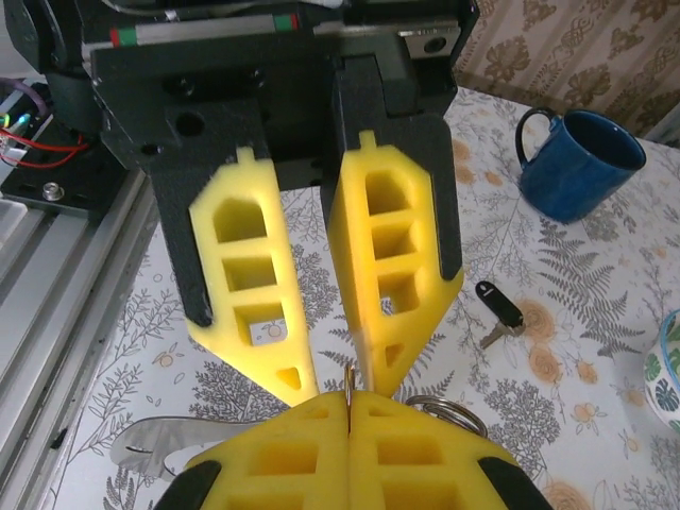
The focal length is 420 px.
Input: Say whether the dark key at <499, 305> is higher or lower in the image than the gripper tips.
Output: higher
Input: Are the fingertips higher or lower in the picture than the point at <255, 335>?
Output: lower
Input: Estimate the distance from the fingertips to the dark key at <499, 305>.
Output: approx. 291mm
